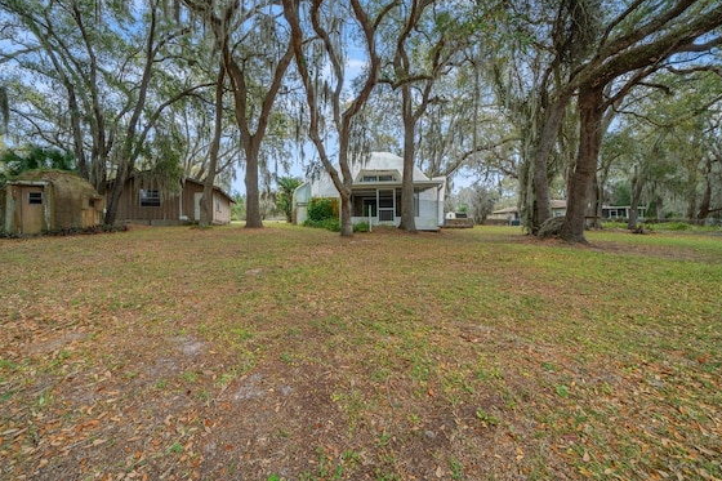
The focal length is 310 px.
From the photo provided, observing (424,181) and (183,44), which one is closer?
(183,44)

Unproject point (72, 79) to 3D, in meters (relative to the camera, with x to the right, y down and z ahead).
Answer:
(-11.08, -6.20, 11.12)

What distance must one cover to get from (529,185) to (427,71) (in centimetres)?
582

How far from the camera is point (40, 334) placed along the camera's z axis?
2.93 meters

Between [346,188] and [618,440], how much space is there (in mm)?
8646

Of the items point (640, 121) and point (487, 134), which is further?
point (487, 134)

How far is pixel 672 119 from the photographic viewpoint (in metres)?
14.8

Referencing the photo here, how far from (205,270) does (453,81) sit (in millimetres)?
13001

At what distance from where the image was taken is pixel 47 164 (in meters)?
11.8

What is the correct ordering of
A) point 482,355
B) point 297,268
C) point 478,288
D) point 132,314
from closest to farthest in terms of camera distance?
point 482,355 → point 132,314 → point 478,288 → point 297,268

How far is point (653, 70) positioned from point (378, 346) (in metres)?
11.9

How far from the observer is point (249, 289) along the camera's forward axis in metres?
4.43

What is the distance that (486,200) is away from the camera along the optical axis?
35658mm

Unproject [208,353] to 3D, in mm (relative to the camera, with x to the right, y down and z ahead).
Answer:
(-1340, 979, 2685)

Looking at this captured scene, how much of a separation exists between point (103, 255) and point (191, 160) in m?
18.3

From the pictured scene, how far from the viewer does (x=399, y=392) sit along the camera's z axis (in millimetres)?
2279

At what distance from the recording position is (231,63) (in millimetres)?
11332

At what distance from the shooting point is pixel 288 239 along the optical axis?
9.91 m

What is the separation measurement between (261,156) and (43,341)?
1534cm

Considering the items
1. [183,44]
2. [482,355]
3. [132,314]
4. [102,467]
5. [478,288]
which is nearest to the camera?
[102,467]

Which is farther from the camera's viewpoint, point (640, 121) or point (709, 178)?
point (709, 178)

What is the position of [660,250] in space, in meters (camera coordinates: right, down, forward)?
(8.35, 0.25, 9.02)

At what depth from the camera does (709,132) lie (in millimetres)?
17401
